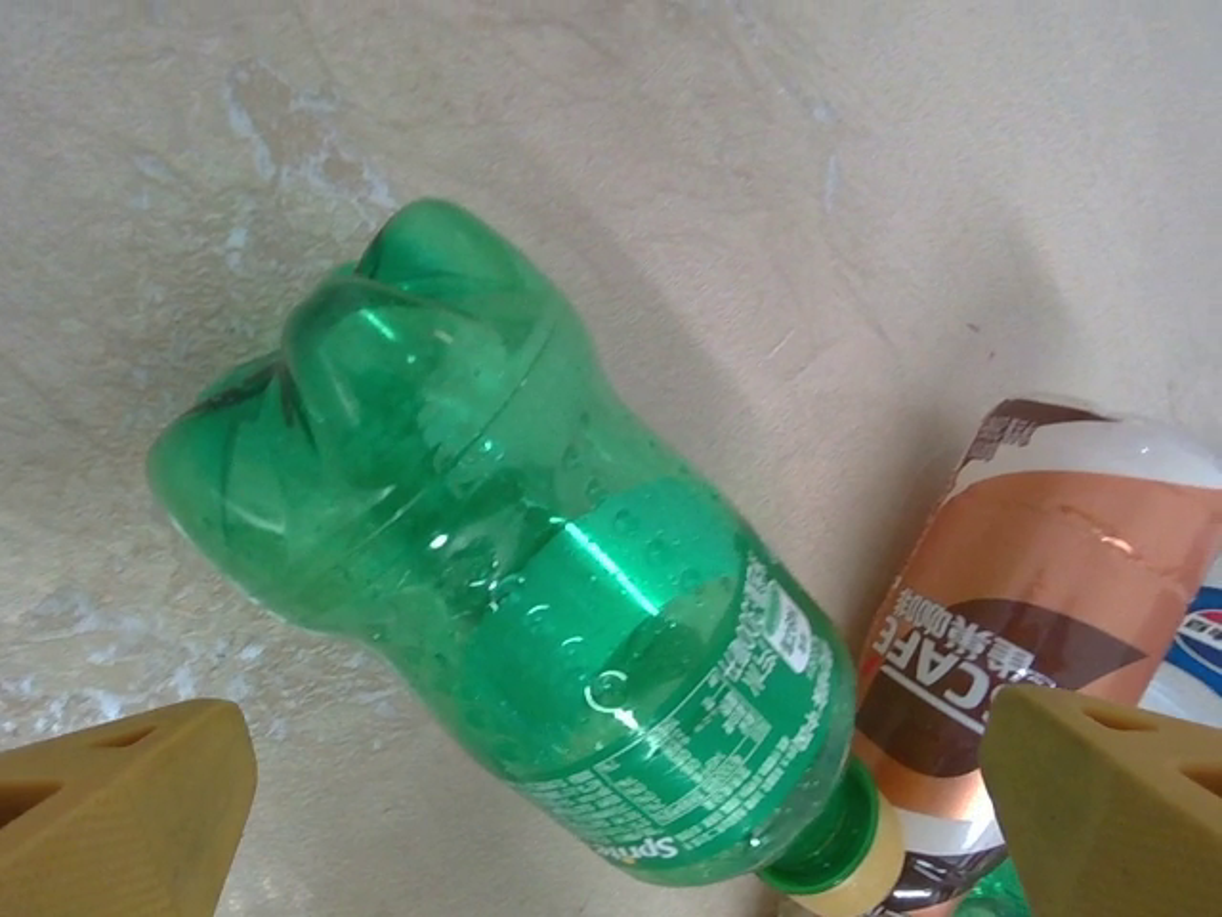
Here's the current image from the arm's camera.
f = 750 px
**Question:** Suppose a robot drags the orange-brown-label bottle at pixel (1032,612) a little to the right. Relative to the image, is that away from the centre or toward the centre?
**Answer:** away from the centre

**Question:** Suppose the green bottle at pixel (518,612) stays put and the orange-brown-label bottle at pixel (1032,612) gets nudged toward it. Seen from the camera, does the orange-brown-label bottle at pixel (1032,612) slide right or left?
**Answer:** left

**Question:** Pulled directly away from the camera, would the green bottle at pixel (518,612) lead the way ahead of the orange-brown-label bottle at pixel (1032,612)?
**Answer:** no

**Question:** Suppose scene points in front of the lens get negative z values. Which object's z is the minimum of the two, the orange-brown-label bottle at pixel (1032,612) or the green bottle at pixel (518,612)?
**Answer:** the orange-brown-label bottle

